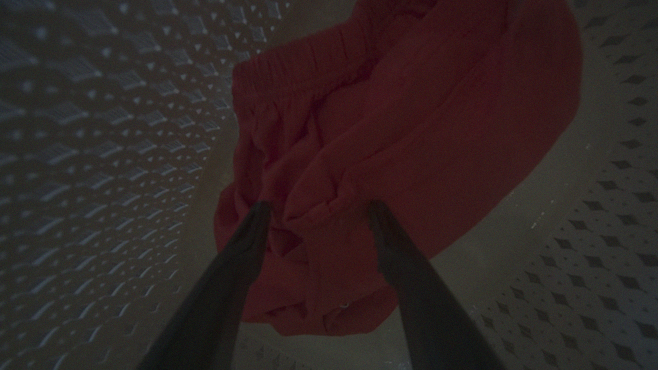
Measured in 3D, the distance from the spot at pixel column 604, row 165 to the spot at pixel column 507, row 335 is ten centimetres.
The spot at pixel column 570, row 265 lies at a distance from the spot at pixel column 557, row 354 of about four centimetres.
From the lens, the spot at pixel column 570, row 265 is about twelve centimetres away.
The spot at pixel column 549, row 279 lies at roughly thirteen centimetres from the camera.
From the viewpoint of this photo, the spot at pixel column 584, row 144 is twelve centimetres away.
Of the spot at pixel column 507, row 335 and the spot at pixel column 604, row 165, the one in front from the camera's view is the spot at pixel column 604, row 165.
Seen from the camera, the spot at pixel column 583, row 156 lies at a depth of twelve centimetres.
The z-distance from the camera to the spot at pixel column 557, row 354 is eleven centimetres.
